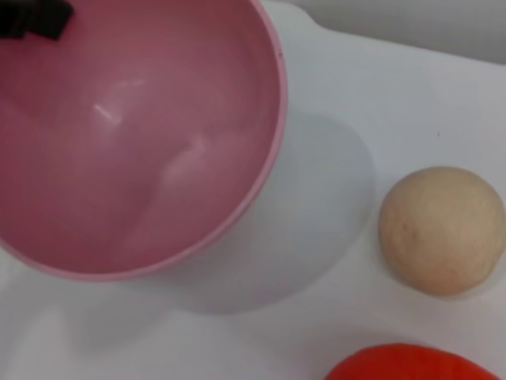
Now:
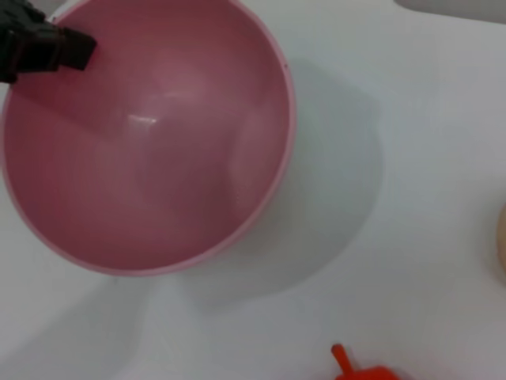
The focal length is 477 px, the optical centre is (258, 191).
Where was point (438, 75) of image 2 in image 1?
[344, 81]
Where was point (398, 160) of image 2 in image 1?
[303, 155]
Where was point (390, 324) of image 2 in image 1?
[281, 303]
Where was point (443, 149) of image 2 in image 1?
[343, 146]
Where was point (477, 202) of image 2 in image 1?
[369, 193]
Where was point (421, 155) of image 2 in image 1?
[323, 151]
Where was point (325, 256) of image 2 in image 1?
[227, 241]
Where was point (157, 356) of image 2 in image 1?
[47, 340]
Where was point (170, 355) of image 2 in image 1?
[61, 339]
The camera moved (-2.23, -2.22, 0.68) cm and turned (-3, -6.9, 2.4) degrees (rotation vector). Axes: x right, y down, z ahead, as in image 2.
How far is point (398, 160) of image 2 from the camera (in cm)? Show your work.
In image 1: (303, 155)
Lens distortion: small
With the camera's turn undone = (303, 155) rotated by (3, 6.9, -2.4) degrees = (360, 126)
Shift in x = 360 − 398 = -38 px
Pixels from centre = 360 − 258 = 102 px
Depth = (focal length × move right − pixels from centre × move ahead) / shift = (477 × (-2.23) − 102 × 0.68) / (-38) = (-1063.71 − 69.36) / (-38) = -1133.07 / (-38) = 29.8 cm
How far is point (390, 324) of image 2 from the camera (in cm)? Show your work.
In image 1: (281, 303)
Lens distortion: small
With the camera's turn undone = (281, 303) rotated by (3, 6.9, -2.4) degrees = (343, 276)
Shift in y = 276 − 324 = -48 px
Pixels from centre = 276 − 191 = 85 px
Depth = (focal length × move down − pixels from centre × move ahead) / shift = (477 × (-2.22) − 85 × 0.68) / (-48) = (-1058.94 − 57.8) / (-48) = -1116.74 / (-48) = 23.3 cm
